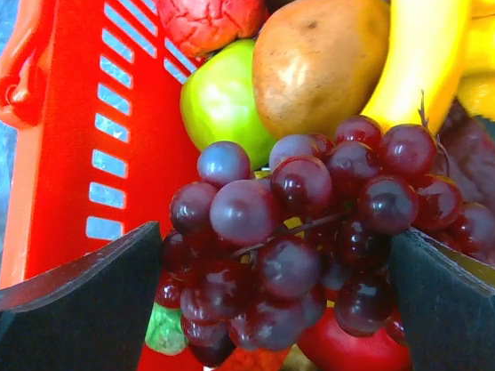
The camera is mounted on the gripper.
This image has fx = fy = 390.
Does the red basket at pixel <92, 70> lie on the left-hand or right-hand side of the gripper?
My answer: left.

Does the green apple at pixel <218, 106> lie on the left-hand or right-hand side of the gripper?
My answer: left.

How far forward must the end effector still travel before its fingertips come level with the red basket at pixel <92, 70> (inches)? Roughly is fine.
Around 3 inches forward.

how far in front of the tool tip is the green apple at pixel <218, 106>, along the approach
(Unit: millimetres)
87 millimetres or so.

